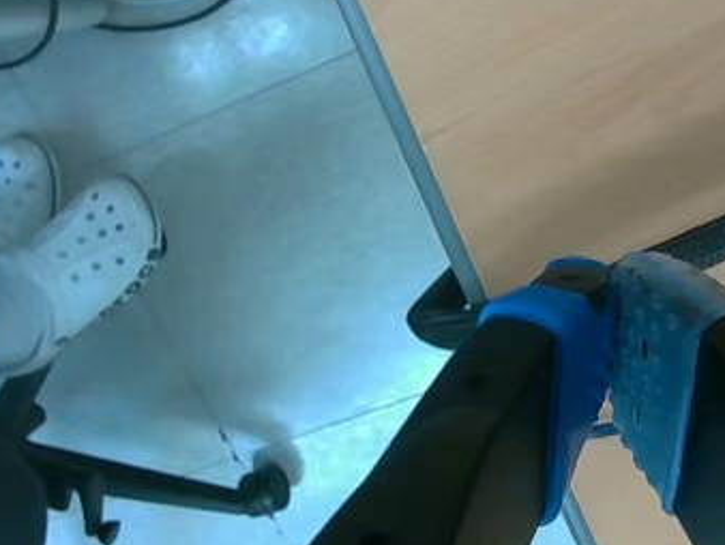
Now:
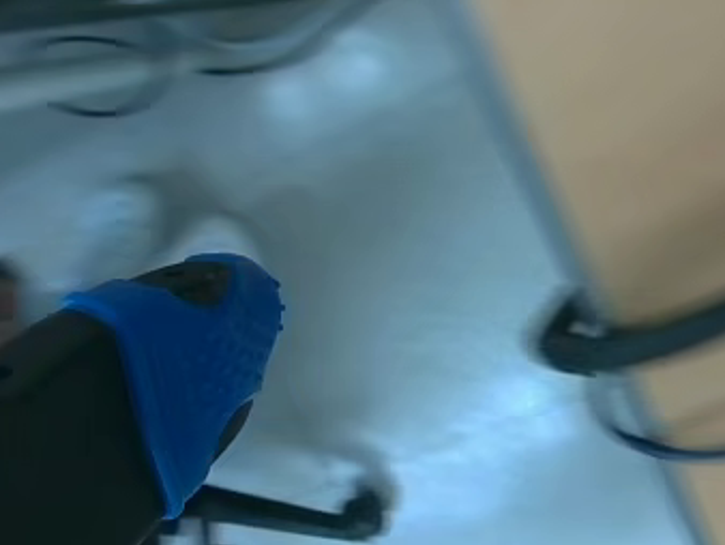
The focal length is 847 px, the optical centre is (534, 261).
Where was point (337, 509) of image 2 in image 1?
[235, 483]
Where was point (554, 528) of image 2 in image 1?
hidden
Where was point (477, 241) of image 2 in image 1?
[385, 213]
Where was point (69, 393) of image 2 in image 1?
on the gripper
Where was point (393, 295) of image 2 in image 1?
[298, 266]
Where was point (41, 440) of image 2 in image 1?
on the gripper
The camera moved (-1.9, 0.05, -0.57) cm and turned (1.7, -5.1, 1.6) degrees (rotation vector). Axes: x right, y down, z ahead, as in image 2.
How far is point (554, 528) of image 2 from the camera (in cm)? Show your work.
Same point in image 1: hidden, so can't triangulate
Depth by eye: about 115.9 cm
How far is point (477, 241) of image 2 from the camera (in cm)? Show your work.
Same point in image 1: (385, 213)
Lens distortion: small
Without the rotation = (385, 213) rotated by (-1.7, 5.1, -1.6) degrees = (461, 242)
Shift in x = 461 - 477 = -16 px
Pixels from centre = 461 - 534 = -73 px
Depth = (focal length * move right - pixels from centre * move ahead) / shift = (847 * (-1.9) - (-73) * (-0.57)) / (-16) = (-1609.3 - 41.61) / (-16) = -1650.91 / (-16) = 103.2 cm
